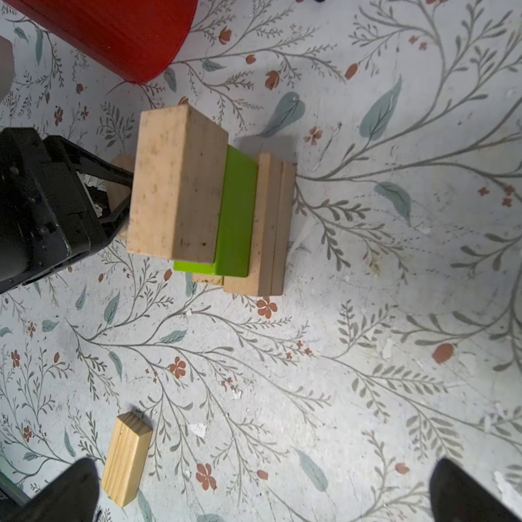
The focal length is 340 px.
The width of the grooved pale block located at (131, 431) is 1.2 in.
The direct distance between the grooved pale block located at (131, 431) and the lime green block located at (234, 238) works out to 6.9 in.
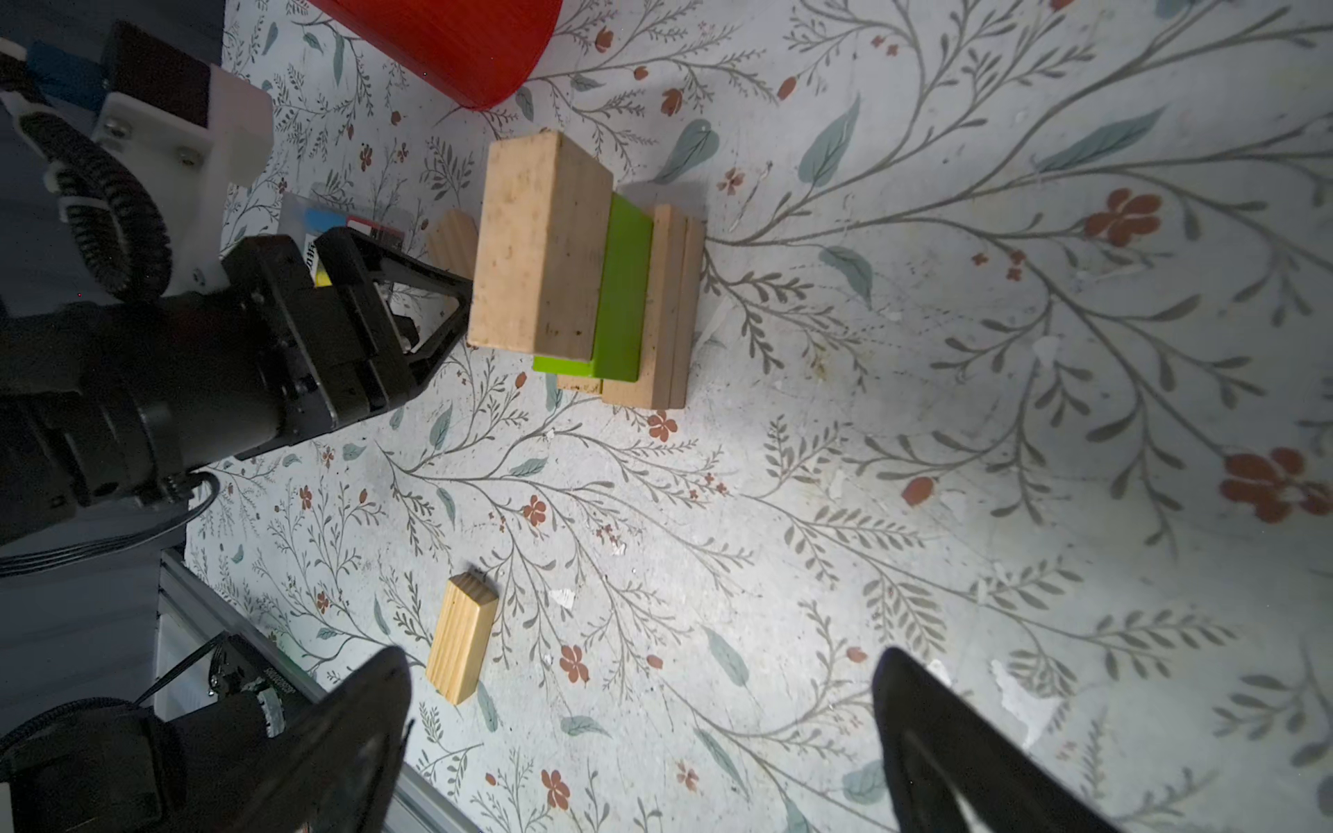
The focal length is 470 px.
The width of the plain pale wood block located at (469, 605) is 1.2 in.
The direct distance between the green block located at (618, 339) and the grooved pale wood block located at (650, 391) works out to 0.9 in.
